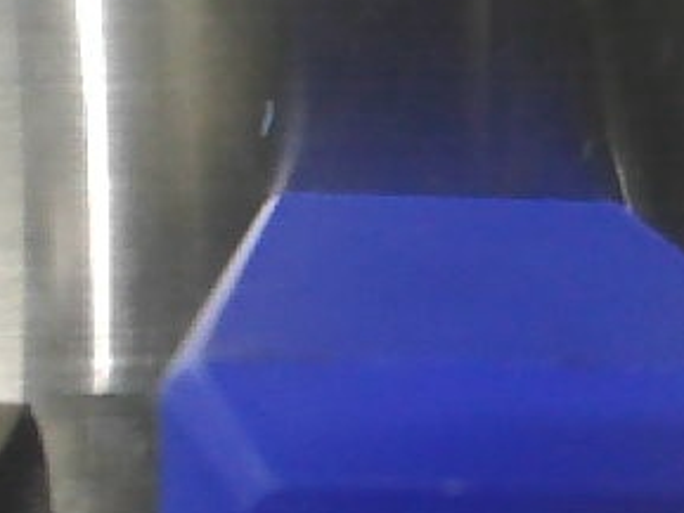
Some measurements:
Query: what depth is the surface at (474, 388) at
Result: 2.7 inches from the camera.
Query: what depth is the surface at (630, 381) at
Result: 2.7 inches from the camera.
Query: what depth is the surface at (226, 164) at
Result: 5.1 inches from the camera.
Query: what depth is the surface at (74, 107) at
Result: 5.1 inches from the camera.
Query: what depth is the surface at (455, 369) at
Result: 2.8 inches from the camera.
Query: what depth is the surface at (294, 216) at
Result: 4.7 inches from the camera.
